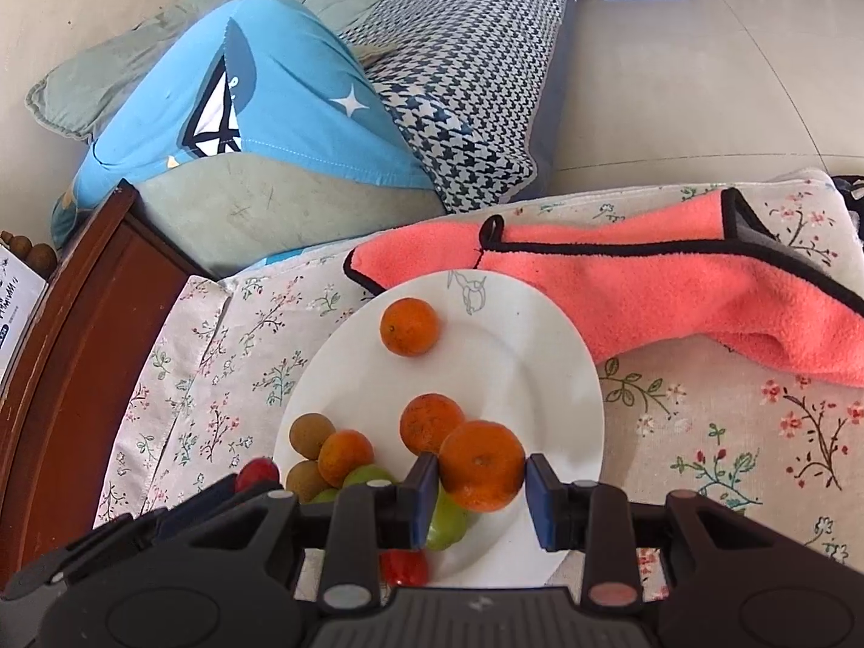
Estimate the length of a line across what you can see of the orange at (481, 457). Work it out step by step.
Physical size ~ 3.0 cm
Opposite edges: (481, 420), (481, 513)
Size in the image = 513 - 420 = 93 px
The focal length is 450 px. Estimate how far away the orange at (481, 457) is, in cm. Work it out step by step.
Distance from the camera = focal length * physical size / size in the image = 450 * 3.0 / 93 = 14.5 cm
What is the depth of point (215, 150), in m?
0.303
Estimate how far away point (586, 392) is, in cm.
19.1
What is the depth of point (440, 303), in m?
0.259
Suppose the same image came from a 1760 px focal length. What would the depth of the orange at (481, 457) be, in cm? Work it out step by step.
Distance from the camera = focal length * physical size / size in the image = 1760 * 3.0 / 93 = 56.8 cm
